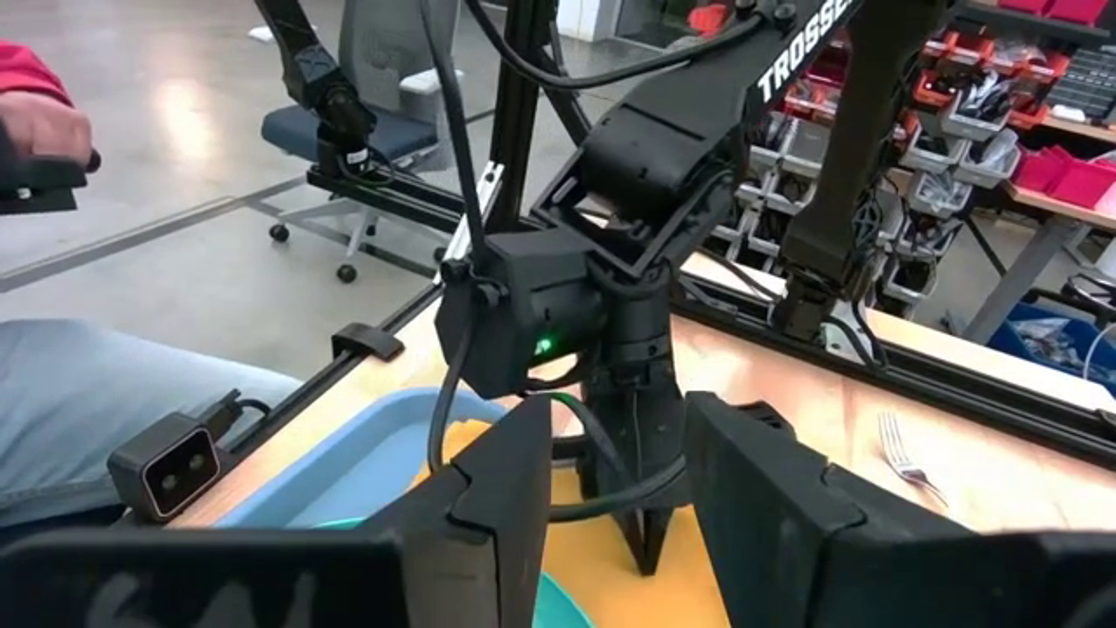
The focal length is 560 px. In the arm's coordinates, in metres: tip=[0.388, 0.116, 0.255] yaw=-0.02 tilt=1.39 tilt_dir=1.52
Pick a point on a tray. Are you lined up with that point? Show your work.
Tray: pixel (358, 457)
Where the gripper would land if lowered straight down: below the picture
Gap right in the picture ≈ -0.115 m
Gap up in the picture ≈ 0.204 m
Picture right, in the arm's axes = (cos(yaw), sin(yaw)) = (cos(-0.02), sin(-0.02)) = (1.000, -0.020)
Picture up, in the arm's axes = (-sin(yaw), cos(yaw)) = (0.020, 1.000)
Move = gap right × picture right + gap up × picture up = -0.115 × (1.000, -0.020) + 0.204 × (0.020, 1.000) = (-0.111, 0.206) m
Target = tip + move = (0.388, 0.116) + (-0.111, 0.206) = (0.277, 0.322) m
Length of the move = √((-0.111)² + 0.206²) = 0.234 m
Lined up (within 0.02 m)? 0.234 ≥ 0.02, so no
